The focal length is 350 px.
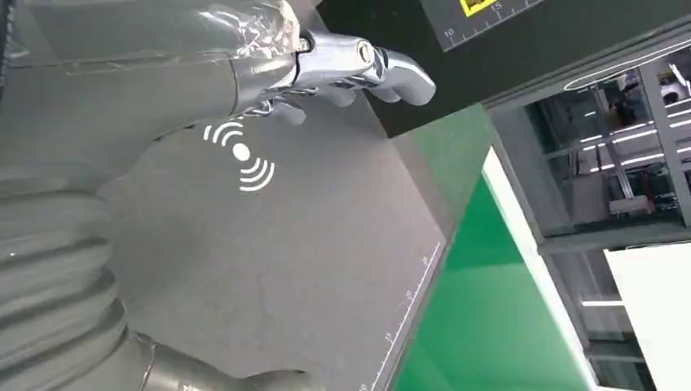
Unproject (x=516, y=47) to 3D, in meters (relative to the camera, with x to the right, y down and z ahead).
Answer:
(0.125, -0.114, 0.263)

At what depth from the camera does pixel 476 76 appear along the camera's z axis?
28.6cm

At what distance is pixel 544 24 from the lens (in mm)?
246

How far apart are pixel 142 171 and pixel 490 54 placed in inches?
10.10

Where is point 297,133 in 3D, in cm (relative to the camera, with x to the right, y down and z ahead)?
(-4.3, -5.0, 27.3)

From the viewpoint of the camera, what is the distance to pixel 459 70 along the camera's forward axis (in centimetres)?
28.9

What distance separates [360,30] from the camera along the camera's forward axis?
31.1 cm

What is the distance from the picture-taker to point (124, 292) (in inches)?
6.14

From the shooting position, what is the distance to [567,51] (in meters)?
0.25

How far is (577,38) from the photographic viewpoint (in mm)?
244

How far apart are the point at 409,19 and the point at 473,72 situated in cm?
6.9

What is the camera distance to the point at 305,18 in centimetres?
30.8
